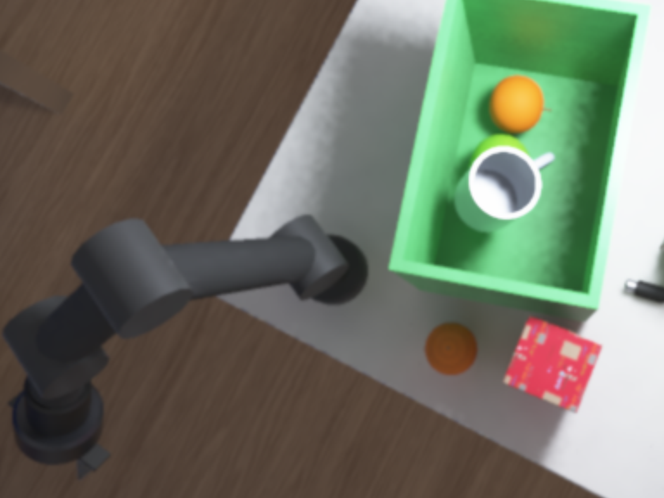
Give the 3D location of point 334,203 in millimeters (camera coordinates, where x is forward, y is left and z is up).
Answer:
(1076, -4, 57)

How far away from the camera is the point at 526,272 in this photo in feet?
3.30

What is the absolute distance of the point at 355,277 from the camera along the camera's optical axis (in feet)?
3.35

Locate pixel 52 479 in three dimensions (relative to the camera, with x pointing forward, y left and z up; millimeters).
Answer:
(1965, 584, -489)

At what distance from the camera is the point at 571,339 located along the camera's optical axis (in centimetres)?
80.2

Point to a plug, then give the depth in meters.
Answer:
(647, 291), 0.954 meters

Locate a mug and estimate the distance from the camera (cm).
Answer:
[498, 189], 94.9 cm

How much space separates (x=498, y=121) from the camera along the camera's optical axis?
3.256ft

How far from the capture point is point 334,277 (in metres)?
0.93

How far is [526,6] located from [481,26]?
0.09m

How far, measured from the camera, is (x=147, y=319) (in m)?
0.68

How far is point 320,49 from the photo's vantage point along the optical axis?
1965mm

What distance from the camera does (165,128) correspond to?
2023mm
